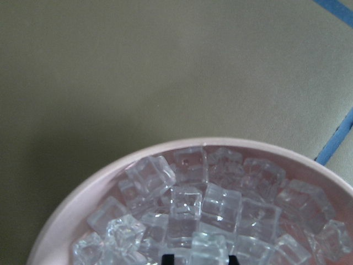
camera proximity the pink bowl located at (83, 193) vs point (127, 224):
The pink bowl located at (83, 193)
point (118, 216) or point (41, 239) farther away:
Point (118, 216)
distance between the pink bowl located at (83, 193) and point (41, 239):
3 centimeters
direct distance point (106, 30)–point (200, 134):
12 centimeters
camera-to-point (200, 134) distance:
22 centimeters
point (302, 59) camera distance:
21 centimeters
